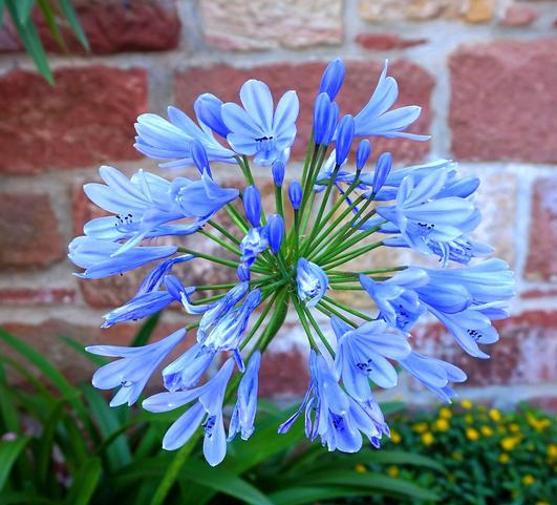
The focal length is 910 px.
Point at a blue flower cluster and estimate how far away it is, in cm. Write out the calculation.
Position in the image: (290, 261)
Edges: (82, 268), (504, 261)
Apparent size = √((504 − 82)² + (268 − 261)²) = 422 px
Real size ≈ 17.5 cm
Depth = focal length × real size / apparent size = 910 × 17.5 / 422 = 37.7 cm
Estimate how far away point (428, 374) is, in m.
0.370
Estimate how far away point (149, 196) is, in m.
0.362
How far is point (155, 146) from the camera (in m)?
0.386
